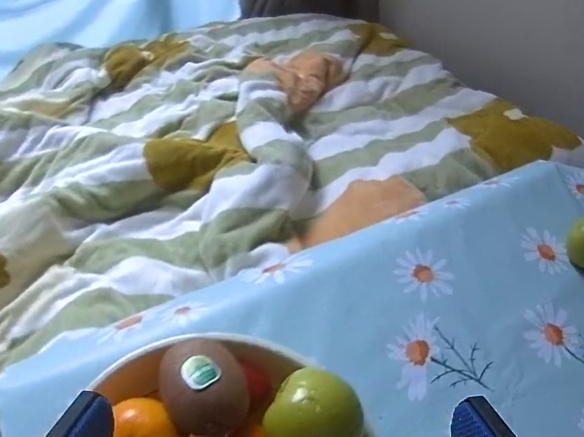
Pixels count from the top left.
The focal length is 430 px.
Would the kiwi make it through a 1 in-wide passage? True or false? false
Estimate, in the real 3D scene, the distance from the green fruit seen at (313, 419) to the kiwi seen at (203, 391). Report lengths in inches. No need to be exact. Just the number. 2
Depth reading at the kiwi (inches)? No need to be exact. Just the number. 9
